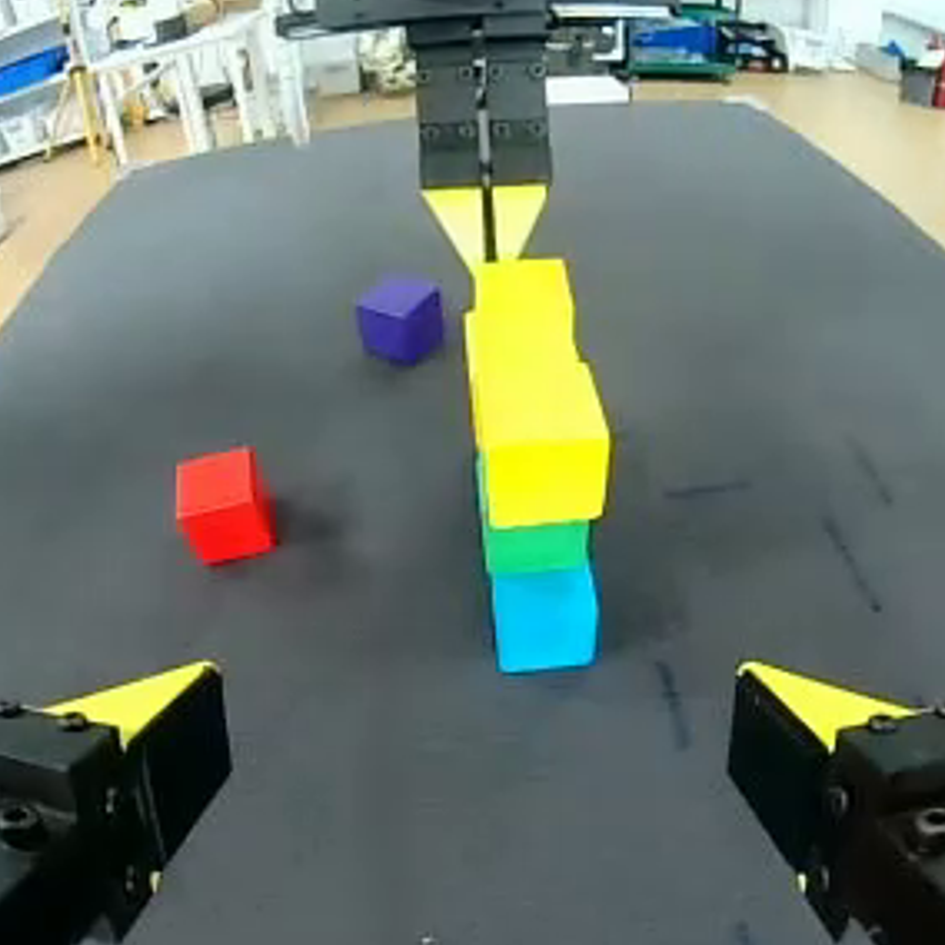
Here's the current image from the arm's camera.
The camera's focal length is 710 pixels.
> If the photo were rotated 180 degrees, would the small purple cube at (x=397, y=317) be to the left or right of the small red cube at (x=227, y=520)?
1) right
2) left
2
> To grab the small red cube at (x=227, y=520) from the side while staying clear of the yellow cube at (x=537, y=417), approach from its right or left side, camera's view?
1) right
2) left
2
